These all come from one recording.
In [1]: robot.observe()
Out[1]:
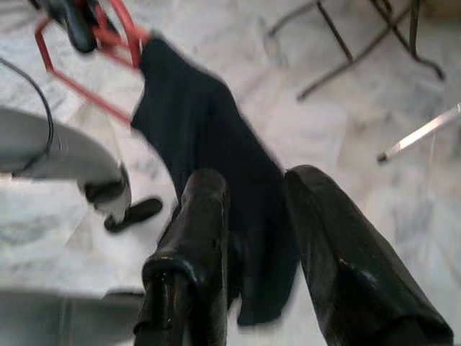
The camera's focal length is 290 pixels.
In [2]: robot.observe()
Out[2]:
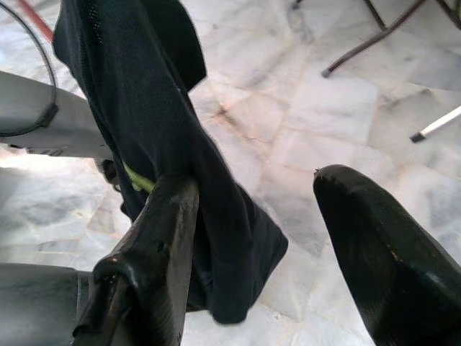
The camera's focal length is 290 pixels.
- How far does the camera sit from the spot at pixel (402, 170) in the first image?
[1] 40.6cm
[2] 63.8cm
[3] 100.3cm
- 3
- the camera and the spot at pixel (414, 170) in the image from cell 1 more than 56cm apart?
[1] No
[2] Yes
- 2
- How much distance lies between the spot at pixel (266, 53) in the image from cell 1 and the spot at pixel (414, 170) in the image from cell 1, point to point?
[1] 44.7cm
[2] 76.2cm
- 2
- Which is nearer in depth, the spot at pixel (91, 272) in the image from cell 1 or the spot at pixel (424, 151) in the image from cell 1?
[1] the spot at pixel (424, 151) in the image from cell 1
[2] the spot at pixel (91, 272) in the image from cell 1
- 2
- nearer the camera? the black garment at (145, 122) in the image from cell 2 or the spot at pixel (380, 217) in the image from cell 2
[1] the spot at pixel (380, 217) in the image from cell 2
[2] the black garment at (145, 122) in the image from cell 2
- 1
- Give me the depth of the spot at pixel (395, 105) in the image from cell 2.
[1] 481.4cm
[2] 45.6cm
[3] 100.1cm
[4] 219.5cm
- 3
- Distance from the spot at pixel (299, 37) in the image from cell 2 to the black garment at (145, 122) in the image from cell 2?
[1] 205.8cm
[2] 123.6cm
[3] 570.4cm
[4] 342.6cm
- 2
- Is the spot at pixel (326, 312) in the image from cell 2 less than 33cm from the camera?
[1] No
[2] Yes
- 1
